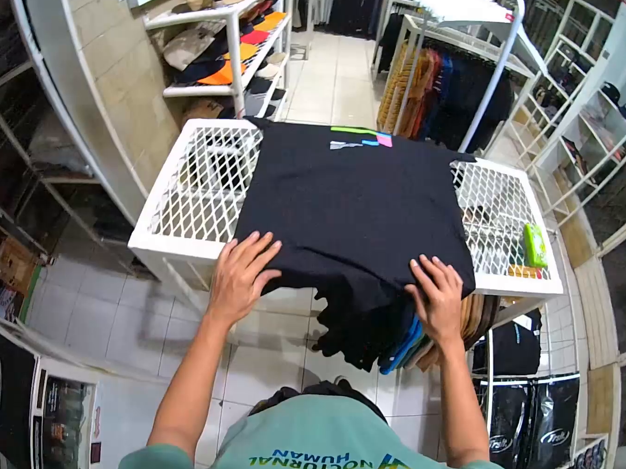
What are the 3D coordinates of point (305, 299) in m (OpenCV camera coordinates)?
(-0.041, 0.348, 1.511)

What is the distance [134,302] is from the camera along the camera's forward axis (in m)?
1.398

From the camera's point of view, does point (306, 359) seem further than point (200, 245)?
Yes

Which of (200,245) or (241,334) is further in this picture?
(241,334)

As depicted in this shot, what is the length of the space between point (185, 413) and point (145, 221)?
1.230 feet

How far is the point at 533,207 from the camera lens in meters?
0.624

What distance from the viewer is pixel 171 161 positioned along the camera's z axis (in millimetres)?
600

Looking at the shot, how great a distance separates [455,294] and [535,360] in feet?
3.044

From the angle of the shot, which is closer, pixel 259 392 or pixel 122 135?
pixel 122 135

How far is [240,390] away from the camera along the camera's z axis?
4.089 ft

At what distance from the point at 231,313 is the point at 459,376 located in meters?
0.403

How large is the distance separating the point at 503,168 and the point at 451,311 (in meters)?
0.522

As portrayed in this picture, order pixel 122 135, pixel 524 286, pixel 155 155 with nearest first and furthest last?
pixel 524 286
pixel 122 135
pixel 155 155

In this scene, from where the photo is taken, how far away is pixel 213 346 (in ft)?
1.367

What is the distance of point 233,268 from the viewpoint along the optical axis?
46.2 cm

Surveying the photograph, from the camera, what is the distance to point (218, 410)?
3.884ft

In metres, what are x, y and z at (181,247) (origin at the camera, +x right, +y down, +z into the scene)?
(-0.243, 0.023, 0.490)

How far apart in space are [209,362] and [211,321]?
0.069 metres

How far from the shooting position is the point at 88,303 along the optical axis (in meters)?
1.281

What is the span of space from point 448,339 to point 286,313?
111.5cm

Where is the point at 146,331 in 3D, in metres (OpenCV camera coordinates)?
(-0.956, 0.544, 1.366)

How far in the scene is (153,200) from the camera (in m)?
0.539

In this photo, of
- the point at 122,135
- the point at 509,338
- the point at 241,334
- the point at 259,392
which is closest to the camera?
the point at 122,135
